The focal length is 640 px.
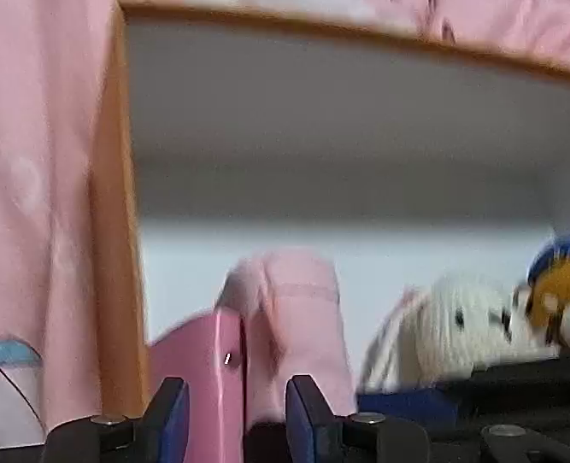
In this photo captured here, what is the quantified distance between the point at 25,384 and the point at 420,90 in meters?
0.224

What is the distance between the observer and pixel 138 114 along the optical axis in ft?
0.943

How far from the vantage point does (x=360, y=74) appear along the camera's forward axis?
0.946ft

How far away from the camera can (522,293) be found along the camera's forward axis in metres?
0.353

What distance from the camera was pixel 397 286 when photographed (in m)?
0.344

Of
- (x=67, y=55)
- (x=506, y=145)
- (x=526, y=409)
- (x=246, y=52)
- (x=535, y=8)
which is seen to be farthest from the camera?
(x=535, y=8)

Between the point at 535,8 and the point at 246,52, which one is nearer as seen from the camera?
the point at 246,52

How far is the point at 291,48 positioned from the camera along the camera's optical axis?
0.869 ft

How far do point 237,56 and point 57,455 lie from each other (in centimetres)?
20.7

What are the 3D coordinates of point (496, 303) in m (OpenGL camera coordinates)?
(0.101, -0.034, -0.292)

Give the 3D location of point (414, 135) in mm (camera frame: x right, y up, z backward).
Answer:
(71, 53, -343)

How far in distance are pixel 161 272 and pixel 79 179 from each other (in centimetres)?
6.0

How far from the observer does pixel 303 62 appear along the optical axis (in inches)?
10.83

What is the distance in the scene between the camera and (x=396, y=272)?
34.9 centimetres

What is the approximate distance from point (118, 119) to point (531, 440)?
0.168m

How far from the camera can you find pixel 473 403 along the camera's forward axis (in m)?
0.208

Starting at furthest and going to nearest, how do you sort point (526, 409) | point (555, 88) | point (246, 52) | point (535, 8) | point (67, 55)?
point (535, 8), point (555, 88), point (67, 55), point (246, 52), point (526, 409)

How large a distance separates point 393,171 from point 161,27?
0.600 feet

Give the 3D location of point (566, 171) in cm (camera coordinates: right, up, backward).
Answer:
(18.6, 4.0, -39.2)

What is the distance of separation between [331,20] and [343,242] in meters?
0.131

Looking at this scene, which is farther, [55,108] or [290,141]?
[290,141]

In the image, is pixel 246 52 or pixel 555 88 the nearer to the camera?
pixel 246 52

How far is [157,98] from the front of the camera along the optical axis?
11.01 inches
